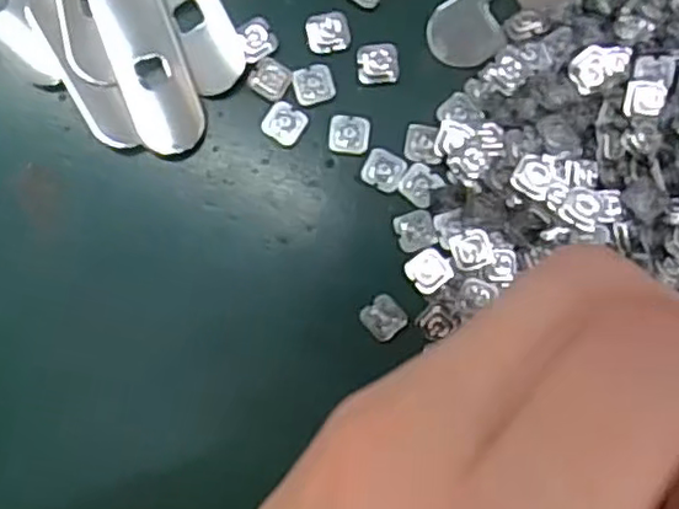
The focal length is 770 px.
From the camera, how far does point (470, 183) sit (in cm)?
20.4

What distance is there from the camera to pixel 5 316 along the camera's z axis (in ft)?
0.675

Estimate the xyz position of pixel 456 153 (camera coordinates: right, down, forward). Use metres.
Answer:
(0.031, -0.027, 0.205)

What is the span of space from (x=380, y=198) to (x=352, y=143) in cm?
1.7

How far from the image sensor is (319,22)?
0.207 meters

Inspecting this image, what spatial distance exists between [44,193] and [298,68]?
3.01 inches

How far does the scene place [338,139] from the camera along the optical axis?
0.208 meters

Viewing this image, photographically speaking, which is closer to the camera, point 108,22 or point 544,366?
point 544,366

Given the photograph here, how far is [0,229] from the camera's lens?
207 millimetres

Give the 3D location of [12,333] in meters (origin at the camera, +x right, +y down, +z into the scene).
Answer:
(-0.088, 0.021, 0.205)

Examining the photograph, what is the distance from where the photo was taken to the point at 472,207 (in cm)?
20.4

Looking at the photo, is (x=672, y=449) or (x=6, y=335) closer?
(x=672, y=449)

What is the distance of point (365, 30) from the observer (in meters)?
0.208

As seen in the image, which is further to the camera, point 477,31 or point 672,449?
point 477,31

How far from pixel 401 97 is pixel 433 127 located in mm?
12

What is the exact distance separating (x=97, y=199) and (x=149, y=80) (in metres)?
0.035

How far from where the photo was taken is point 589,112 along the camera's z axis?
0.204m

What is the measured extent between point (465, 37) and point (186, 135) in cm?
8.0

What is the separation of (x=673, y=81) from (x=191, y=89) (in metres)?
0.126

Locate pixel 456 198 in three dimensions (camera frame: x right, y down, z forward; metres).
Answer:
(0.031, -0.015, 0.204)

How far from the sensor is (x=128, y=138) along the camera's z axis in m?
0.205
